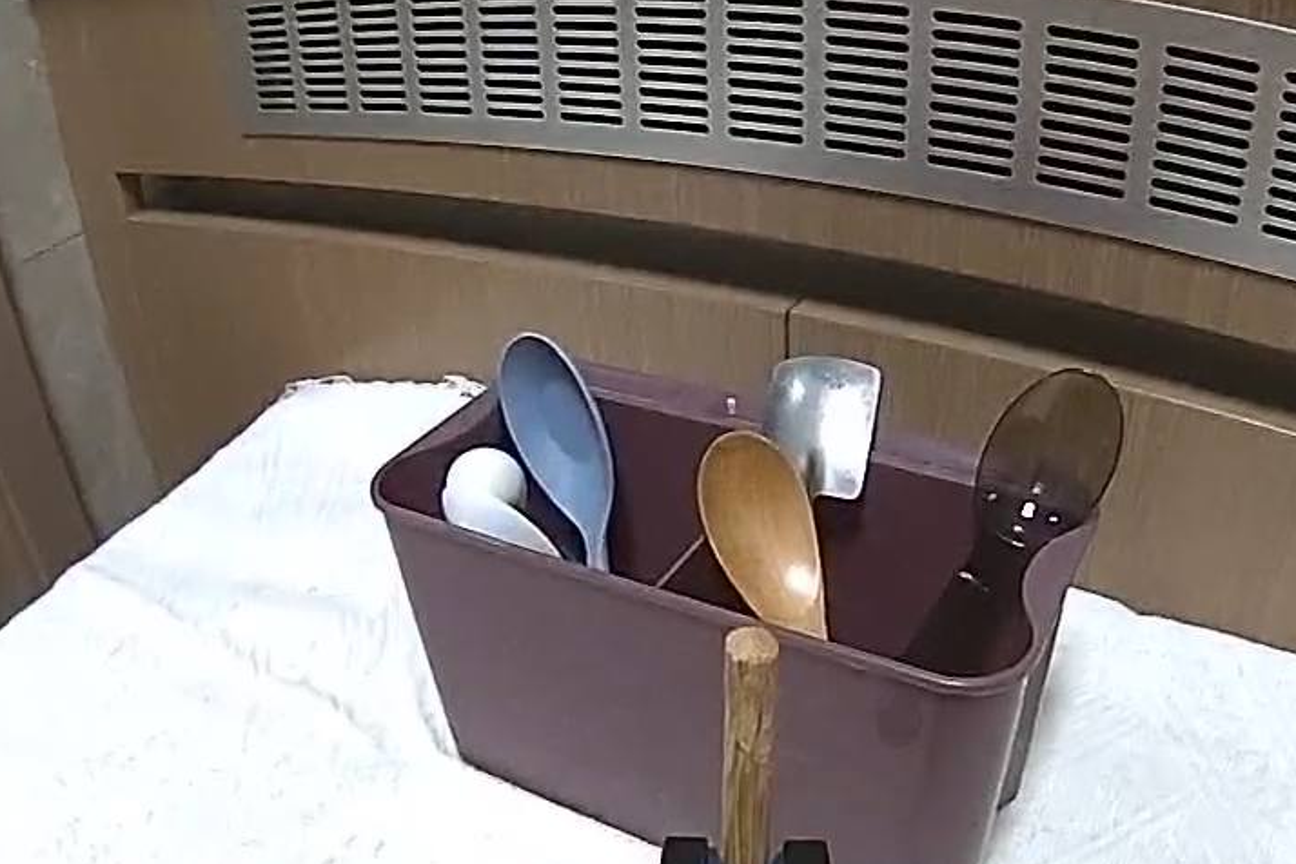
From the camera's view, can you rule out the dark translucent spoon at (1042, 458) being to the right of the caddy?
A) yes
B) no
B
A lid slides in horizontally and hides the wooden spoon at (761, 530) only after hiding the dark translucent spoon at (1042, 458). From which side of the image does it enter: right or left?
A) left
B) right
B
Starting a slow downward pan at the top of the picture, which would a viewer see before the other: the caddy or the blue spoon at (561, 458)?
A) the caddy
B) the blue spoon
B
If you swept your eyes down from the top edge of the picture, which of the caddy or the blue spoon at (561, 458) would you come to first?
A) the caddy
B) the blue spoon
B
